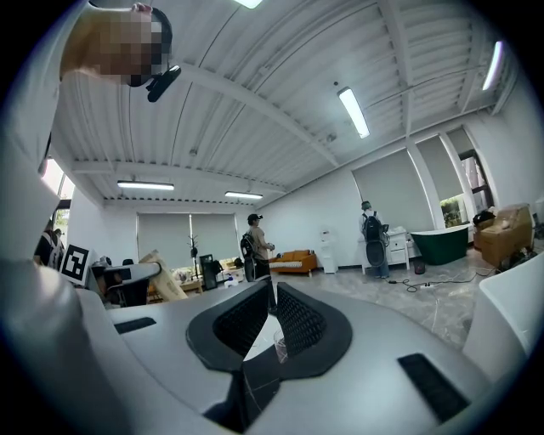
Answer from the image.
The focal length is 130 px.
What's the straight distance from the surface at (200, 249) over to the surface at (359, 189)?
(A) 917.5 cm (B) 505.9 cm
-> (B)
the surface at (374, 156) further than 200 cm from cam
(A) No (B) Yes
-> (B)
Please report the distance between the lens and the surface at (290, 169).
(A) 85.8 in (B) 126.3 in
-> (B)
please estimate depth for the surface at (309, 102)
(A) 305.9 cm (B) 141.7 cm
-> (B)
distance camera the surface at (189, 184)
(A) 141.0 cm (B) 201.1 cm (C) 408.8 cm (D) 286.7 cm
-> (D)
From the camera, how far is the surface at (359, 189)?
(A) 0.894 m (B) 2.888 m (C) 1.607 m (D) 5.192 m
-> (B)
